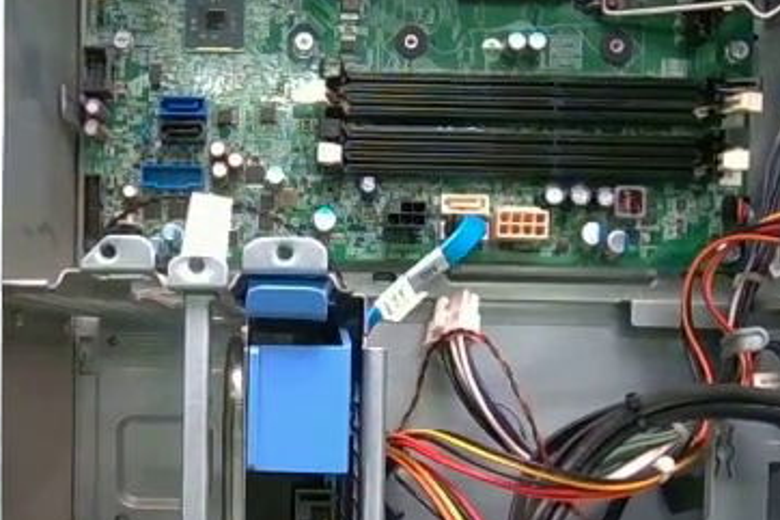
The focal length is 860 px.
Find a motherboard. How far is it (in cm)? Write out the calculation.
Pixel: (371, 52)
Edge pixels: (83, 61), (751, 66)
Apparent size = √((751 - 83)² + (66 - 61)²) = 668 px
True size ≈ 24.6 cm
Distance = focal length · true size / apparent size = 860 · 24.6 / 668 = 31.7 cm
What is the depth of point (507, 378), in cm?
32.8
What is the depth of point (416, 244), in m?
0.32
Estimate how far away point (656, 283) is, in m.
0.32
